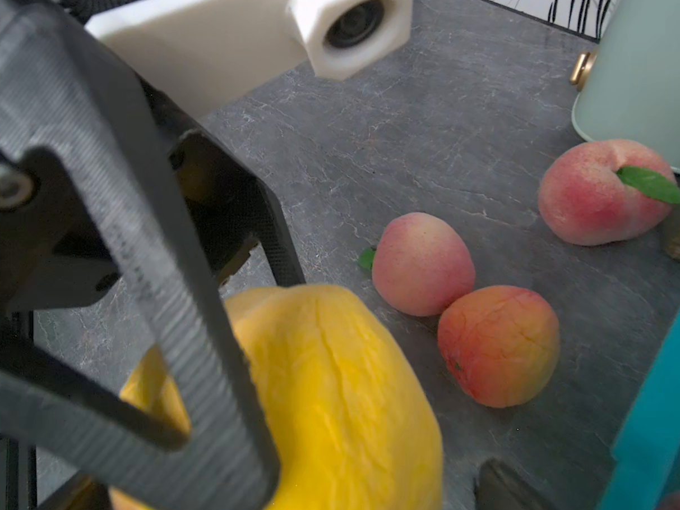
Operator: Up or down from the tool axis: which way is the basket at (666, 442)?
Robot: Down
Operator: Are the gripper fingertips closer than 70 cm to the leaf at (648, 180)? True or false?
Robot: True
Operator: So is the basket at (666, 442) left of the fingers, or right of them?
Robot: Right
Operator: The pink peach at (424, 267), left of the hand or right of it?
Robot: Right
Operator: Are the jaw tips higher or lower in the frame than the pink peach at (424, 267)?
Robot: Lower
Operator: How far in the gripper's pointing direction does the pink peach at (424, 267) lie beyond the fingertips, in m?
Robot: About 0.159 m
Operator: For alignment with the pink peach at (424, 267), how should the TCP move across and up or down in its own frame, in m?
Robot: Right by 0.088 m, down by 0.053 m
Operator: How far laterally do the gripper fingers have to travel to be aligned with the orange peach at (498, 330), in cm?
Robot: Right by 12.0 cm
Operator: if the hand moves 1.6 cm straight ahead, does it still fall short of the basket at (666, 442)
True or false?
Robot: True
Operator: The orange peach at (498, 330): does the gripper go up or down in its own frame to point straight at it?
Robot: Down
